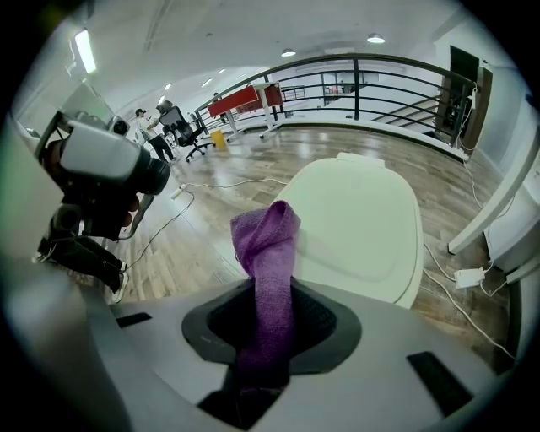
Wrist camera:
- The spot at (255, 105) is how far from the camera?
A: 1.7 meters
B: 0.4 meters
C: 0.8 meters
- A
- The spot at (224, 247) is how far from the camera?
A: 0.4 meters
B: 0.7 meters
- B
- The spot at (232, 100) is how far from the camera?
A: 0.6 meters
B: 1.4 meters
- B
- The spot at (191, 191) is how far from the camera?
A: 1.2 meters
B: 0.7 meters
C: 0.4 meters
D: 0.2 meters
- A
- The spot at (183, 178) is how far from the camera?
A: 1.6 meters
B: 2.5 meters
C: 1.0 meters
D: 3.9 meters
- A
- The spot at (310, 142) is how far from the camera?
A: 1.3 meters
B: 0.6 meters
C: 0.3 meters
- A
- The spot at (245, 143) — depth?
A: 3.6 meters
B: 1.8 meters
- B
